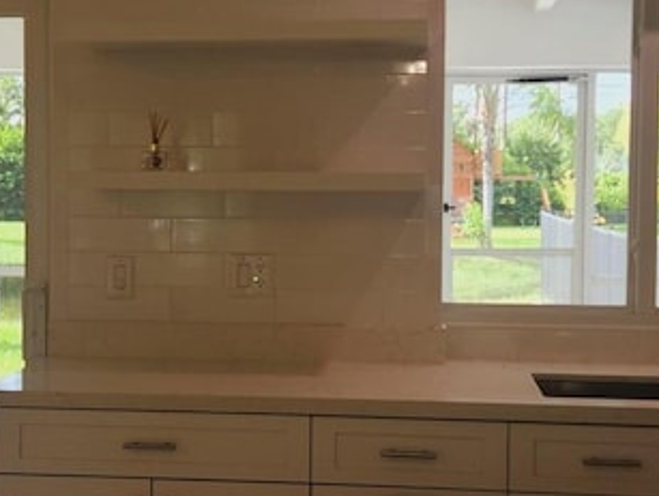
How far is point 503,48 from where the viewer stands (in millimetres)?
4509

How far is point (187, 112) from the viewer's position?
114 inches

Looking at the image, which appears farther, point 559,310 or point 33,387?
point 559,310

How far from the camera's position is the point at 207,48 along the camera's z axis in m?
2.84

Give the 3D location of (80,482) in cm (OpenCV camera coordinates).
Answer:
(-58, 55, 234)

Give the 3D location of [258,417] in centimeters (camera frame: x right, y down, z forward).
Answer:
(-16, 39, 234)

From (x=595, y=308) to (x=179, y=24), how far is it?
1.45m

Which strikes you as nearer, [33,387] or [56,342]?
[33,387]

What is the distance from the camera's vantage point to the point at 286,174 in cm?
270

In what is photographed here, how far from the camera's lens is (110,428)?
2339 millimetres

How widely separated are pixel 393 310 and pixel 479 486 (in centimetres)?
71

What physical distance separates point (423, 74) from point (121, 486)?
140cm

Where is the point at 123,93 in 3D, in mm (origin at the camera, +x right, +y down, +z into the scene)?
(-595, -446, 2895)

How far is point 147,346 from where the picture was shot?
2907 mm

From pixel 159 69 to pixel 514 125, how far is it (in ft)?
4.49

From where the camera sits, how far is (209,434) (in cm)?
234

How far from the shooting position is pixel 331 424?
7.68 feet

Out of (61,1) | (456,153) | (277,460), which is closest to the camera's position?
(277,460)

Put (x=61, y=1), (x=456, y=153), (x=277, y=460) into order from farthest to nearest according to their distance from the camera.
1. (x=456, y=153)
2. (x=61, y=1)
3. (x=277, y=460)

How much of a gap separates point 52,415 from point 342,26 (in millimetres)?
1239

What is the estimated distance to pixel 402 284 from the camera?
9.61 feet

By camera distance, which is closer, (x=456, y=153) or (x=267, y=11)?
(x=267, y=11)

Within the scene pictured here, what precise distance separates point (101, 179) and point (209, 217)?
1.18ft
